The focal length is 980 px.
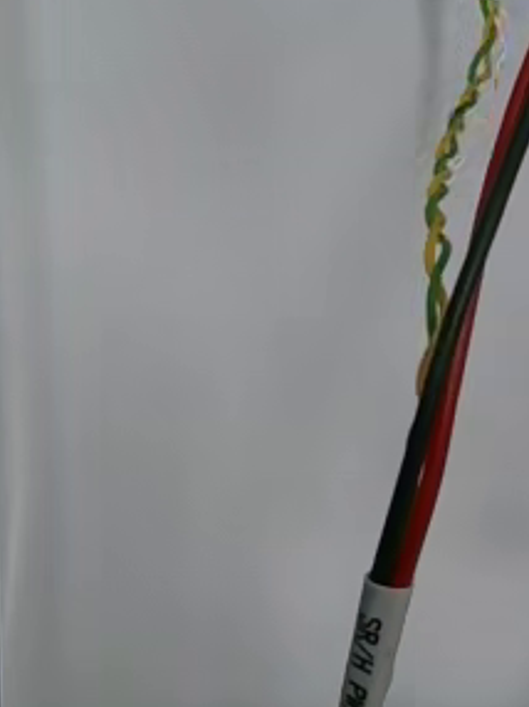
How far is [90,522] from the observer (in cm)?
19.4

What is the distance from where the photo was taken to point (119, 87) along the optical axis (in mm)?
172

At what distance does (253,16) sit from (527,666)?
13.5 cm

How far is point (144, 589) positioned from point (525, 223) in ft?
0.33

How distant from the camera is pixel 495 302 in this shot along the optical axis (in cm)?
17.5

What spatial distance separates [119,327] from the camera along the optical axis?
0.602ft

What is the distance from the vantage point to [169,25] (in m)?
0.17

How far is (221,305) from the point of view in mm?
180

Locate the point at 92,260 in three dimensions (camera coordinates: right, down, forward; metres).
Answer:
(-0.031, -0.017, 0.181)

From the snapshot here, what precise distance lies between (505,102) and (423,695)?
11.7 cm

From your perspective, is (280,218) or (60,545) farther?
(60,545)

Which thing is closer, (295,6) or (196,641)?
(295,6)

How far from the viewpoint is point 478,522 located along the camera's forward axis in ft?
0.61

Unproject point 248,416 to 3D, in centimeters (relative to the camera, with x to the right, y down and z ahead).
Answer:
(-0.3, 1.2, 18.6)

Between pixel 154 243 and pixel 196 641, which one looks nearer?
pixel 154 243

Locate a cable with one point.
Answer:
(436, 458)

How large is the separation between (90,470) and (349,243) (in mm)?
66

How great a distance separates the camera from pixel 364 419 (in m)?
0.18
